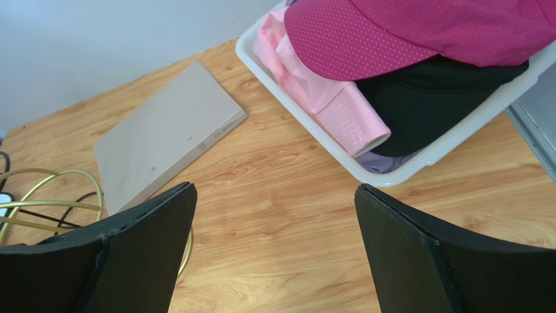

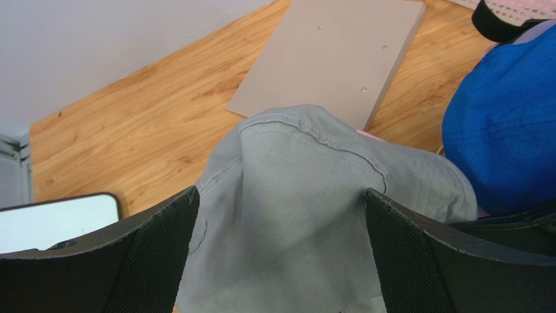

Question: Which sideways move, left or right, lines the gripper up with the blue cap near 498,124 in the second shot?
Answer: right

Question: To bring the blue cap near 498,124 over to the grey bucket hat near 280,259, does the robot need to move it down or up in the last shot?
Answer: down

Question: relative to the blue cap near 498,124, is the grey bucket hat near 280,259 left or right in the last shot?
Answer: left

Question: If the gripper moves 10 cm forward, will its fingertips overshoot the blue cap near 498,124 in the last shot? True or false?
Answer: true

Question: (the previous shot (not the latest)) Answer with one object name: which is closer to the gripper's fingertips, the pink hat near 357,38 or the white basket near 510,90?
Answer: the pink hat

